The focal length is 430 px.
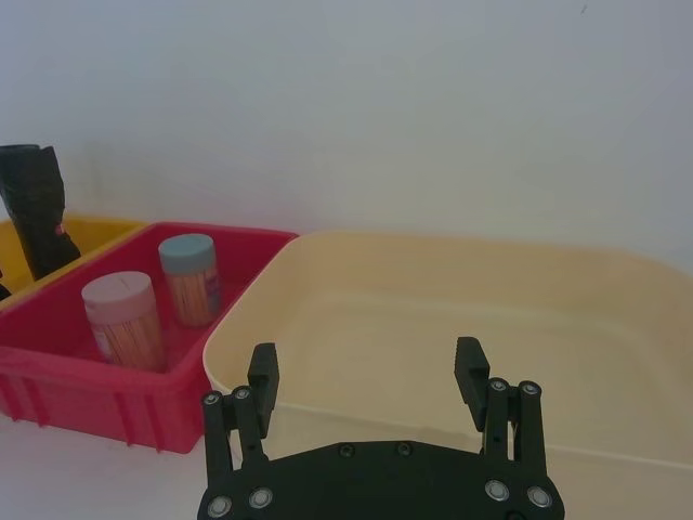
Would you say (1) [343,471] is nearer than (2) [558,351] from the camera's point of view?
Yes

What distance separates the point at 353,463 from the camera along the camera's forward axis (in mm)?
108

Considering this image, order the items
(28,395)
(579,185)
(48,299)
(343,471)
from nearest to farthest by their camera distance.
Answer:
(343,471) → (28,395) → (48,299) → (579,185)

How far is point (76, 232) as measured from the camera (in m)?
0.485

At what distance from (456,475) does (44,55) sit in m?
0.558

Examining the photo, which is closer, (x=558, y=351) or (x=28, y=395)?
(x=28, y=395)

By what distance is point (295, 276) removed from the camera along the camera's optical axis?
1.342 ft

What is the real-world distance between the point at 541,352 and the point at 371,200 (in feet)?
0.705

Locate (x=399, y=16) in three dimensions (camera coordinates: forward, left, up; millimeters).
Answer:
(359, -43, 206)

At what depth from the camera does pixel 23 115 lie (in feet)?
1.608

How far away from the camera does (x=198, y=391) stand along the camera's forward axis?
27.8cm

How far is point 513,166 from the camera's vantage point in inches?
15.31

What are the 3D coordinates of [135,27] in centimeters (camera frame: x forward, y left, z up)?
(41.2, 20.8, 22.7)

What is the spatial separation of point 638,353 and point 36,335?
19.67 inches

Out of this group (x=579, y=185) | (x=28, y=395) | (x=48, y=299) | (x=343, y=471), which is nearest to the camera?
(x=343, y=471)

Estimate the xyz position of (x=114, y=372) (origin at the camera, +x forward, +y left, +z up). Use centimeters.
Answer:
(26.2, 14.5, -7.0)

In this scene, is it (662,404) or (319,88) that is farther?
(319,88)

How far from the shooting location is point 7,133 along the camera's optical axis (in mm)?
510

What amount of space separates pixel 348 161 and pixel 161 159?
0.216 metres

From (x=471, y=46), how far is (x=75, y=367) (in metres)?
0.381

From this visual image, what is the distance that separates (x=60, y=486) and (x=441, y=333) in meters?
0.312

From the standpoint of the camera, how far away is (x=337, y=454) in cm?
11.1

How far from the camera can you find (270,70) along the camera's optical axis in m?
0.404
